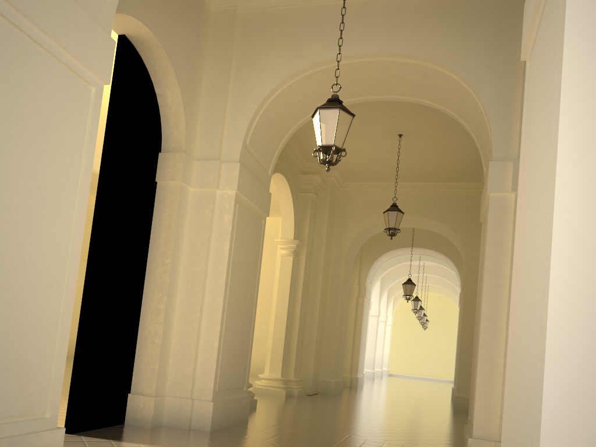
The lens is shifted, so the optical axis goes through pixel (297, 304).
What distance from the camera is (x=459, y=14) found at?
7.02 meters

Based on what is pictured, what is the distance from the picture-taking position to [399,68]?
7.58 m

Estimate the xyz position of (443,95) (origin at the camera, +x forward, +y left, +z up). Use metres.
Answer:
(7.84, -2.23, 3.21)

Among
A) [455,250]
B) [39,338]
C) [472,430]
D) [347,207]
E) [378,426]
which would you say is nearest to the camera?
[39,338]

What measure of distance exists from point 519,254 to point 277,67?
577cm

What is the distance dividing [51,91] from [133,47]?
3.22 meters

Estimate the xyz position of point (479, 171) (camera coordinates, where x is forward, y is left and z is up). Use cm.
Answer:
(1391, -495, 364)

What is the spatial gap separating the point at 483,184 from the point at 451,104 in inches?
288

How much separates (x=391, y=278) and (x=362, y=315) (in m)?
9.53

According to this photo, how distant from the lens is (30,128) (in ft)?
12.9

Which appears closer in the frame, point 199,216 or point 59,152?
point 59,152

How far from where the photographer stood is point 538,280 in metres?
2.49

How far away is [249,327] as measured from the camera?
8.61m

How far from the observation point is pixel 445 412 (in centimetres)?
1372

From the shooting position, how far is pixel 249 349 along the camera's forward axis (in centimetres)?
872

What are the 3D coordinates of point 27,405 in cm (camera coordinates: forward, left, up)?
(411, 218, -82)

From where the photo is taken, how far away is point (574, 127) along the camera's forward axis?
2.24 m

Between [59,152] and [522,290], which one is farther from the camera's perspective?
[59,152]

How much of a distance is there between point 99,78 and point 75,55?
347 millimetres

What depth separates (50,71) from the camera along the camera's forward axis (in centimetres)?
409

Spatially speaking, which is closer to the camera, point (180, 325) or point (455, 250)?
point (180, 325)

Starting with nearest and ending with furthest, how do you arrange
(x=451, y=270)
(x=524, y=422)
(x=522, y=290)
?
(x=524, y=422) → (x=522, y=290) → (x=451, y=270)

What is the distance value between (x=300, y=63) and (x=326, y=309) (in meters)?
9.08
